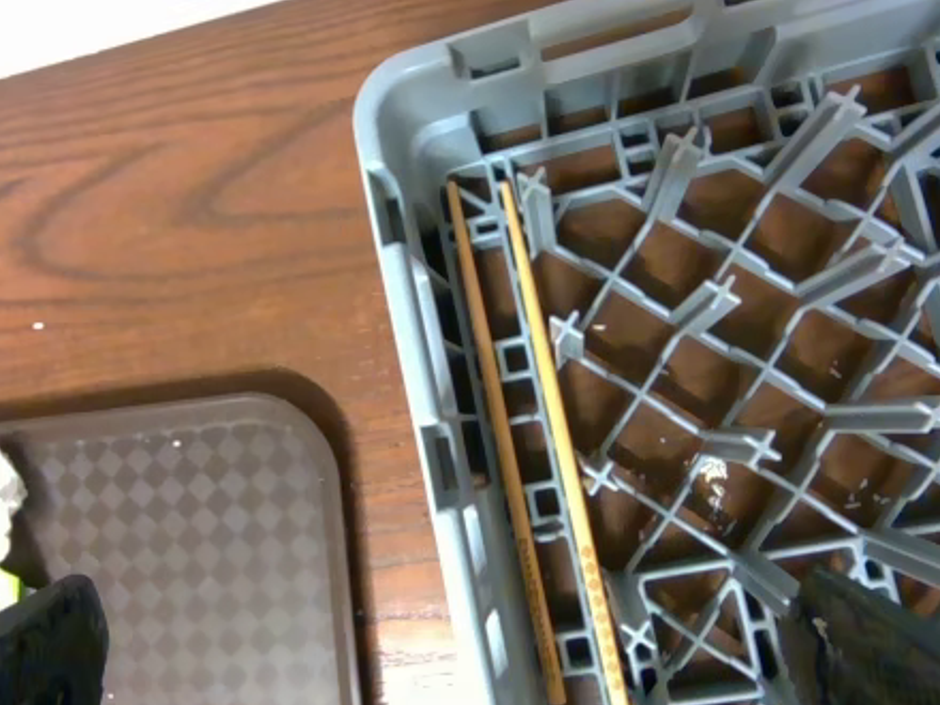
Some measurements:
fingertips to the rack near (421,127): 237 millimeters
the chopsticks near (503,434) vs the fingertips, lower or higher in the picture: higher
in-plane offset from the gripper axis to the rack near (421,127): 6 millimeters left; 47 millimeters up
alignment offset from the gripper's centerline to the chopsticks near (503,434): 30 millimeters right; 81 millimeters down
